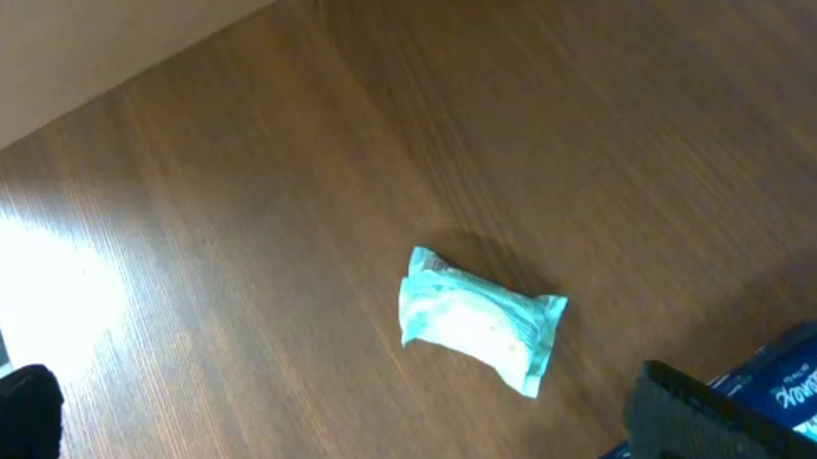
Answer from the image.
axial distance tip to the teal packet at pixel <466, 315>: 10 in.
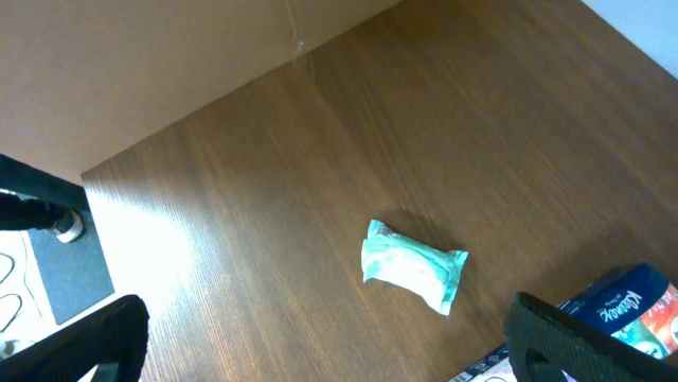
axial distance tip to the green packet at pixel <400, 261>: 10 in.
